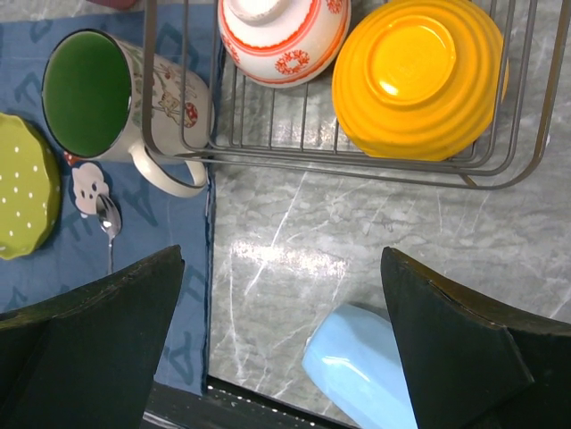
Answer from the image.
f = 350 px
Along the approach direction, how far is the patterned bowl at [282, 42] past the fingertips, in centimetres? A rough figure will do. 18 cm
Sighting down the gripper, is the patterned bowl at [282, 42] within 2 cm of that line? yes
